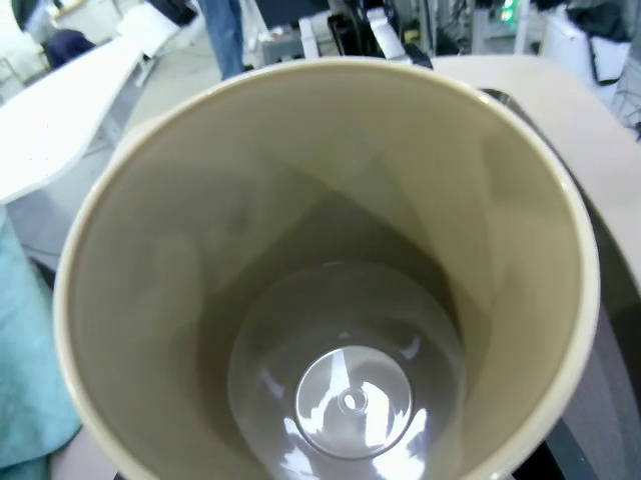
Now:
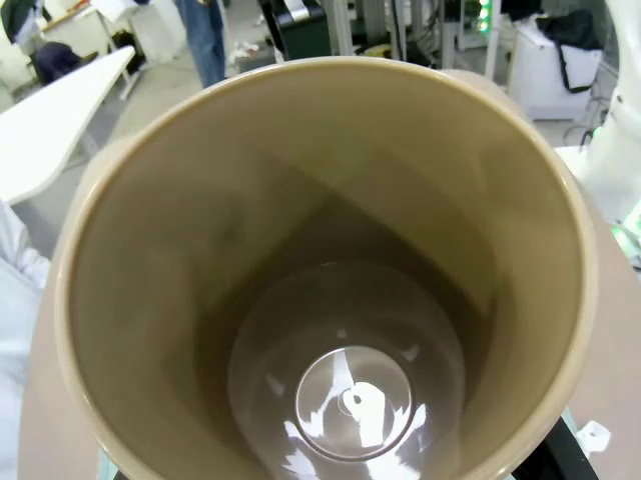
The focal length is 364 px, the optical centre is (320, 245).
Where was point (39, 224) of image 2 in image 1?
[55, 212]
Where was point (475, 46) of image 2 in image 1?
[500, 35]
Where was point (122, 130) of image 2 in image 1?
[138, 117]
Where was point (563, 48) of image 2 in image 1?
[593, 40]
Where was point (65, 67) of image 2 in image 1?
[77, 53]
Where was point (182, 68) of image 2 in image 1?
[200, 54]
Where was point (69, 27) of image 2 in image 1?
[82, 13]
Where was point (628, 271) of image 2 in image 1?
out of view
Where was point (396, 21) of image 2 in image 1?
[426, 6]
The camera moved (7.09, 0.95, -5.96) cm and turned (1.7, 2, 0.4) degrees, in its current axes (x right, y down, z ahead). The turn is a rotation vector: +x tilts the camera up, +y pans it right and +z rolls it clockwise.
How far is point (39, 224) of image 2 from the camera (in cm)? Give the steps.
In image 1: (55, 212)
Lens distortion: too large to triangulate
Estimated depth ≈ 181.6 cm
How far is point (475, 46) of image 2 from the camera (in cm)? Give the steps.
In image 1: (500, 35)
Lens distortion: too large to triangulate
Estimated depth ≈ 233.0 cm
